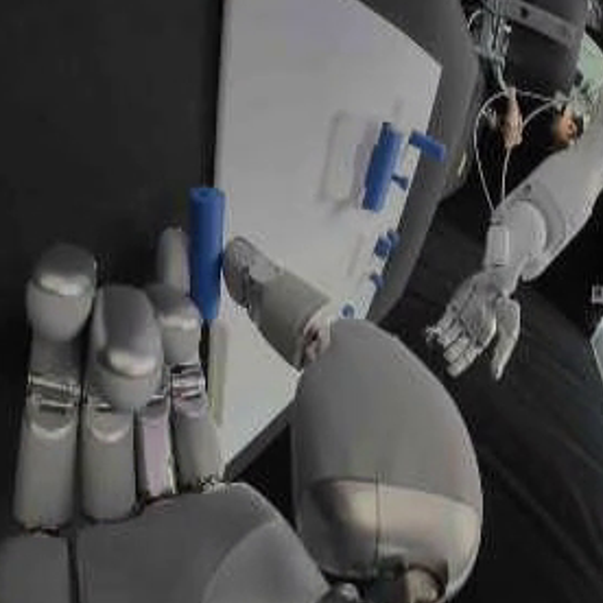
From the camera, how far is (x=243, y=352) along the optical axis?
239mm

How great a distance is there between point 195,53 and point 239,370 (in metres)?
0.199

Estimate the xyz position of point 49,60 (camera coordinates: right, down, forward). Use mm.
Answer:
(-78, -67, 59)

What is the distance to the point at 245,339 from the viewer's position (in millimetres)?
231

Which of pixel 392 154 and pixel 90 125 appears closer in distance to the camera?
pixel 90 125

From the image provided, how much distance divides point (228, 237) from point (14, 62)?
12.8 centimetres

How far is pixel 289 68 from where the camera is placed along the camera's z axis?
0.490 feet

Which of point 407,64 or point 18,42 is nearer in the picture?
point 18,42

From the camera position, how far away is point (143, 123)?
0.100 metres

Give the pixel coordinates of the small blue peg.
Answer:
(206, 252)

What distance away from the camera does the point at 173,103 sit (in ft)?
0.352

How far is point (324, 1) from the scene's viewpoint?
0.481ft

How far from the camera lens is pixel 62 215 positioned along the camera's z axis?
86 mm

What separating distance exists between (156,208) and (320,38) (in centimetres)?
13.2

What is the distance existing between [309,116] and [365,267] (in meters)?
0.261

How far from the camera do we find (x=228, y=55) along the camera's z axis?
0.113 metres

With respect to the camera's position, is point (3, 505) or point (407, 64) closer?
point (3, 505)

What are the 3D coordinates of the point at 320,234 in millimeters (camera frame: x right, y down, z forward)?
(17, -47, 259)
